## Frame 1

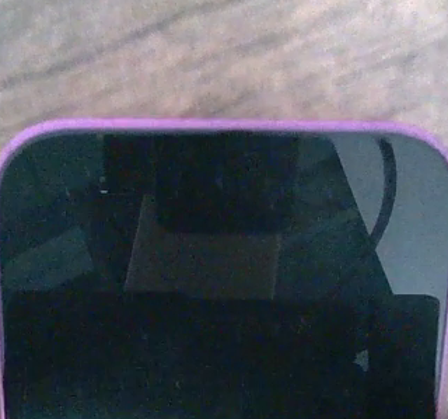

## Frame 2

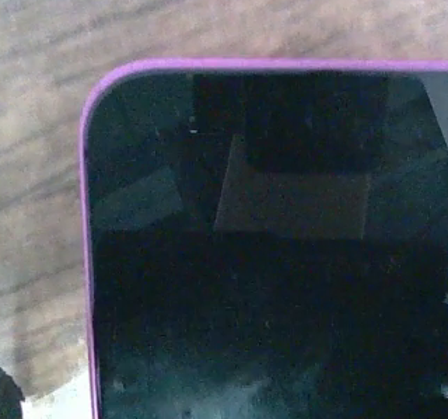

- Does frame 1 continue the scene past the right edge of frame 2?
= yes
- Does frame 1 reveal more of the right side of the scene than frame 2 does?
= yes
